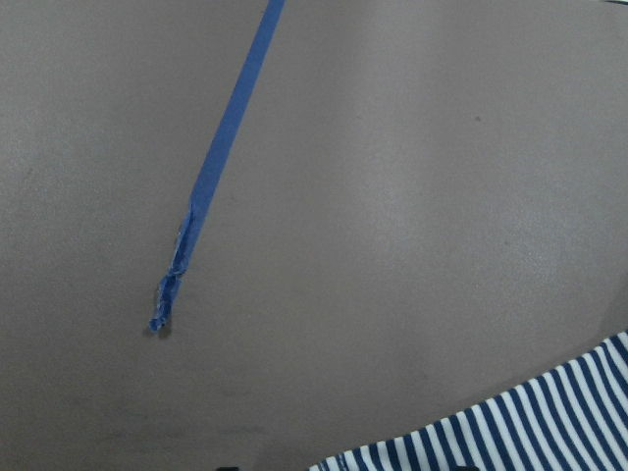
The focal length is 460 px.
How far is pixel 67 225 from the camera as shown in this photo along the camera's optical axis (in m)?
0.20

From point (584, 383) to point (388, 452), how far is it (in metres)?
0.08

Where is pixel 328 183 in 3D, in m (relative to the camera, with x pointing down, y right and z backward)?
(-0.026, 0.006, -0.213)

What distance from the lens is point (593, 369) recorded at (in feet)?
0.57

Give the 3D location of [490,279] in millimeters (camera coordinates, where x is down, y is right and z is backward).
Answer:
(17, 74, -192)

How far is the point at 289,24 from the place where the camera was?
0.863 ft

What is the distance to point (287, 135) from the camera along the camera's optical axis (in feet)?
0.74

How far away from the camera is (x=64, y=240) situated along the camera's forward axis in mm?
195

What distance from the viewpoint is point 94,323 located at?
179 millimetres

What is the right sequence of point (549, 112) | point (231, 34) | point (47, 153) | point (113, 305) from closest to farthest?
point (113, 305) < point (47, 153) < point (549, 112) < point (231, 34)

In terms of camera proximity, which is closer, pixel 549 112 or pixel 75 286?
pixel 75 286

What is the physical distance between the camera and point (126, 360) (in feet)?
0.56

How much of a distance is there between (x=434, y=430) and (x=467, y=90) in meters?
0.17

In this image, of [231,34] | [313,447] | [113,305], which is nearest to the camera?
[313,447]

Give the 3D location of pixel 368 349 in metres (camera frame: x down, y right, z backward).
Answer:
(0.043, 0.021, -0.177)

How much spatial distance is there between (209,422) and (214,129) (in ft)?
0.44

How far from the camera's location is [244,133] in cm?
22.4

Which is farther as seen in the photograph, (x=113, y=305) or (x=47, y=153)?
(x=47, y=153)

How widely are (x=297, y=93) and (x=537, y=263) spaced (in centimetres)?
14.2

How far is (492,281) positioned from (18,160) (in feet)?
0.73

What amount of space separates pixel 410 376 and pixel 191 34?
21.4 cm

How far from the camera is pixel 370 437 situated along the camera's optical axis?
0.16 metres

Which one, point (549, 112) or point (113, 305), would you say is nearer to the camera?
point (113, 305)
